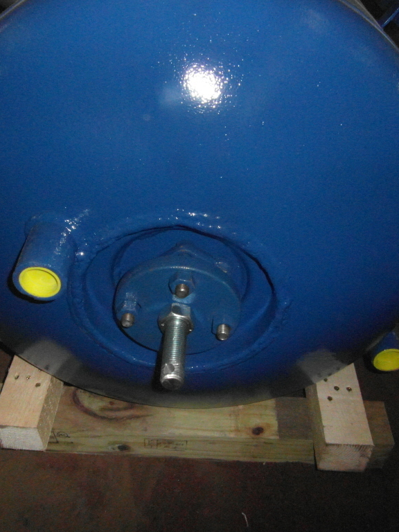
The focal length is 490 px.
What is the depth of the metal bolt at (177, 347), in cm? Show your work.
Edges: (179, 307), (166, 389)
Physical size ≈ 10.8 cm
Apparent size = √((179 − 166)² + (389 − 307)²) = 83 px
Distance from the camera = focal length × physical size ÷ apparent size = 490 × 10.8 ÷ 83 = 63.8 cm
